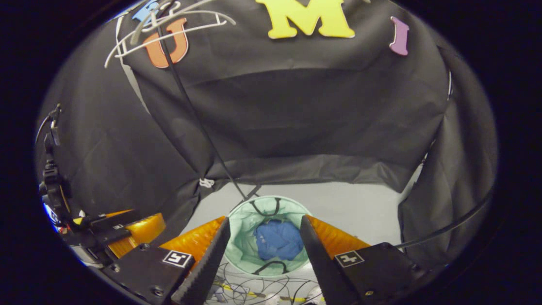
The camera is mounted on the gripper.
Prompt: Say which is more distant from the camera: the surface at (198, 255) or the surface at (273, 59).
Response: The surface at (273, 59)

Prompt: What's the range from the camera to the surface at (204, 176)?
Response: 43.2 in

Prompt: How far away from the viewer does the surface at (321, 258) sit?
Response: 3.0 in

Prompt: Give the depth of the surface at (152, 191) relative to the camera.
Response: 33.2 in

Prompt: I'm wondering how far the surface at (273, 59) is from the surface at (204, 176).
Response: 39.2 in

